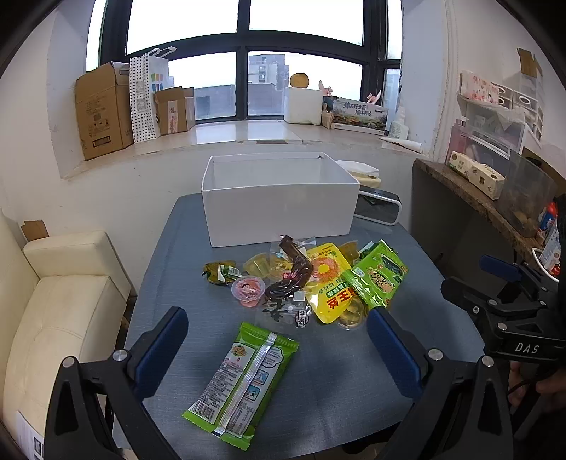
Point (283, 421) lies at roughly 180 millimeters from the camera.
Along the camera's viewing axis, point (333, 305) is 273 millimeters out.
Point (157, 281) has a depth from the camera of 328 millimeters.
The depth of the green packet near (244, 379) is 206 millimeters.
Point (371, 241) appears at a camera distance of 421 millimeters.
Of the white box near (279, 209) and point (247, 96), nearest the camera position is the white box near (279, 209).
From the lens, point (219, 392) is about 191 millimeters away.
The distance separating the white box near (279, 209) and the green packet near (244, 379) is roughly 273 millimeters.
